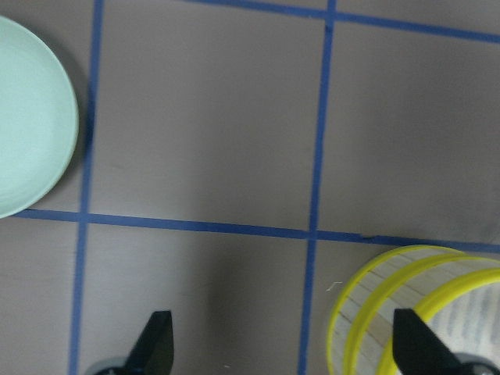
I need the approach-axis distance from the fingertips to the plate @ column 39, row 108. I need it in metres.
approx. 0.223 metres

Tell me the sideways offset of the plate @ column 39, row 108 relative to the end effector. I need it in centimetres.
left by 23.1 centimetres

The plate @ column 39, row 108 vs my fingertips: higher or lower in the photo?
higher

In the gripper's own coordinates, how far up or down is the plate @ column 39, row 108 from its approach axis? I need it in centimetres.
up by 11.7 centimetres

